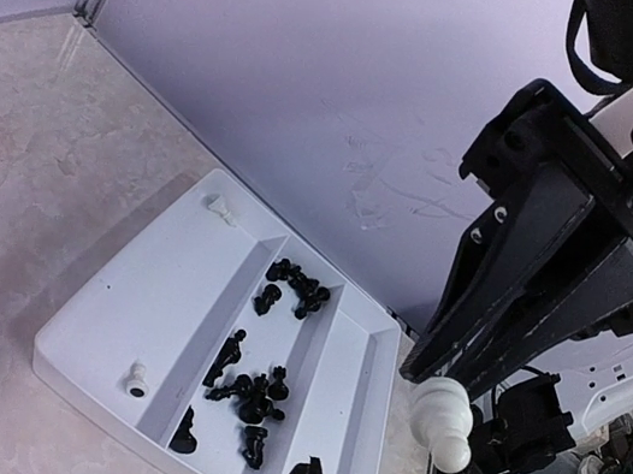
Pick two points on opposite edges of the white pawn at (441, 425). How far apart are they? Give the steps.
Real size ~ 1.5 cm
Endpoints: (410, 425), (472, 425)
Size in the image = 472 - 410 = 62 px
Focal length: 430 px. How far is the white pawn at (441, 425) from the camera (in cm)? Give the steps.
Depth = focal length * real size / size in the image = 430 * 1.5 / 62 = 10.4 cm
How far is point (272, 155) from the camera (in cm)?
53.8
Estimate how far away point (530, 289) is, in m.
0.123
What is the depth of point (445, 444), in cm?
9.1
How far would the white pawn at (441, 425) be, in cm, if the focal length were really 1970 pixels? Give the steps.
Depth = focal length * real size / size in the image = 1970 * 1.5 / 62 = 47.7 cm
